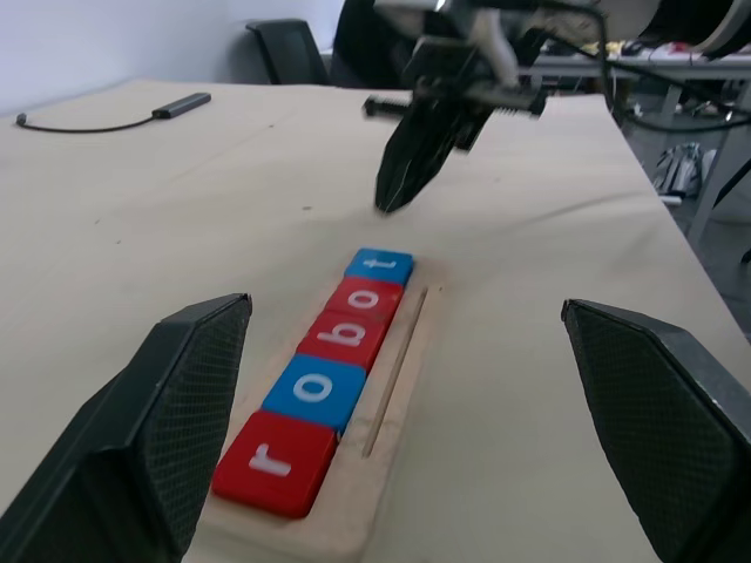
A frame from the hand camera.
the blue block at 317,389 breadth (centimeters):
3.4
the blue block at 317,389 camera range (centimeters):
18.3
